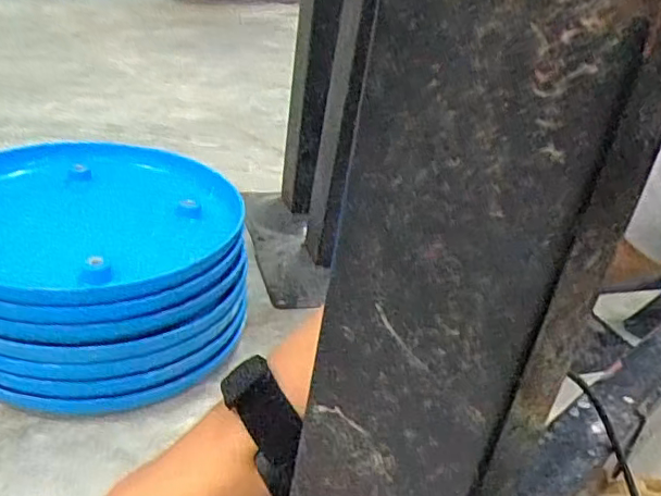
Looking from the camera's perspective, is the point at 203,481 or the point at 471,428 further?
the point at 203,481

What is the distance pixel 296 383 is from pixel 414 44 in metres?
0.15

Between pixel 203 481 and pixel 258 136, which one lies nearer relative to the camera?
pixel 203 481

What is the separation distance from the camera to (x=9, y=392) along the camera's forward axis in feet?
1.66

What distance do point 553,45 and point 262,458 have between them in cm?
18.7

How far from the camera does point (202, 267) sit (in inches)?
20.58

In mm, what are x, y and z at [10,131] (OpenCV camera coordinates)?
(-570, -208, 1074)

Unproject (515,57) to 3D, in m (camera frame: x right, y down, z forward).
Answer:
(0.036, -0.037, 0.124)

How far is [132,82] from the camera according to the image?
1.44 m

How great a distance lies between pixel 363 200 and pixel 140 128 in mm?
1118

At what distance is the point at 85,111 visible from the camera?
1.19m

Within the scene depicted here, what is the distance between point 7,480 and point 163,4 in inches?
91.00

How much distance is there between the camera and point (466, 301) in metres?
0.15

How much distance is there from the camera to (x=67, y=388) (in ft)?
1.64

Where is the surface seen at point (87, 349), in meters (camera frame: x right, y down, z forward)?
(-0.194, 0.081, 0.487)

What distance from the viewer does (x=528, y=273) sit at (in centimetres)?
13.4

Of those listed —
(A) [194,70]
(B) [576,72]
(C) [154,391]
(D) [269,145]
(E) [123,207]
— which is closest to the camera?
(B) [576,72]

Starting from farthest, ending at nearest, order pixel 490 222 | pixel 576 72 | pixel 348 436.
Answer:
pixel 348 436 > pixel 490 222 > pixel 576 72

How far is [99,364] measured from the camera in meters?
0.50

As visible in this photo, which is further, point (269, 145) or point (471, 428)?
point (269, 145)

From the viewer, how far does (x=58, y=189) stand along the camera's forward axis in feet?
2.03

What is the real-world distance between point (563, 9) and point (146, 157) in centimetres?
63.4

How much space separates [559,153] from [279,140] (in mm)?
1093
